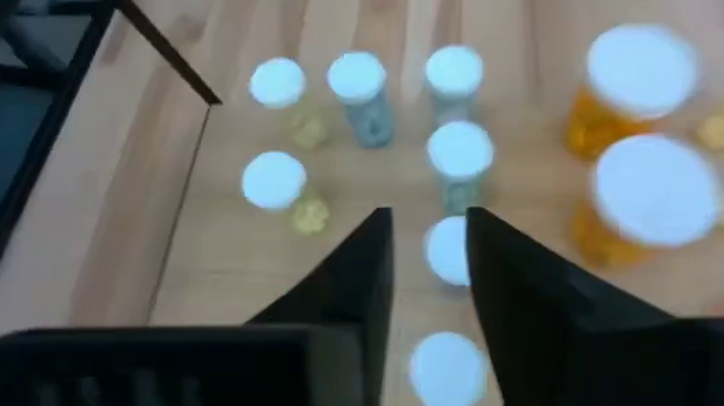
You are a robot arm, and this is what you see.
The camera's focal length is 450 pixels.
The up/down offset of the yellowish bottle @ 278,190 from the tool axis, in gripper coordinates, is 2.7 centimeters down.
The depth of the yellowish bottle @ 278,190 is 19.5 centimeters.
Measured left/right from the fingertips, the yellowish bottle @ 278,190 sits 6.1 centimeters to the left.
